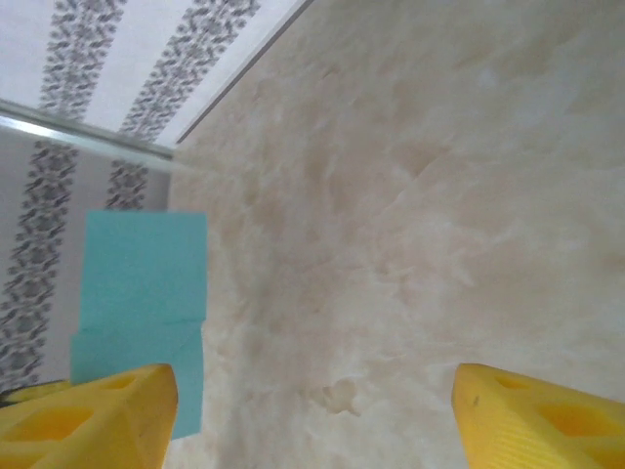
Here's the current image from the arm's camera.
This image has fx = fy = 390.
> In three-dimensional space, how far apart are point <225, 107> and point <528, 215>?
20.3 inches
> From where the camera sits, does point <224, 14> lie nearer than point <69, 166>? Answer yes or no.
yes
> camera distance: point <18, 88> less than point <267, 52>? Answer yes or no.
no
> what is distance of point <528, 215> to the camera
8.5 inches
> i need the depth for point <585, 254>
7.5 inches
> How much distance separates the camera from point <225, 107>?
24.1 inches
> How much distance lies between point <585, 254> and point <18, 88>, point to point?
32.3 inches
